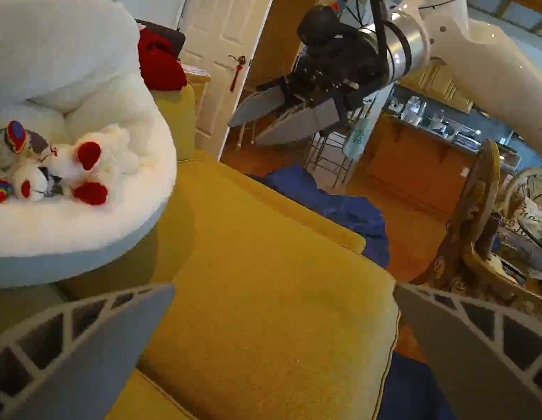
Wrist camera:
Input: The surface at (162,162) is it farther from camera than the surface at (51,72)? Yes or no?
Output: Yes
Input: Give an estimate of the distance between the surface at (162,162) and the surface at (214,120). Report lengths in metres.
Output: 2.343 meters
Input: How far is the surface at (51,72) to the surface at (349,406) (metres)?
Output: 0.587 meters
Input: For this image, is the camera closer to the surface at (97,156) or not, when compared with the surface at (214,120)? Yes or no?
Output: Yes
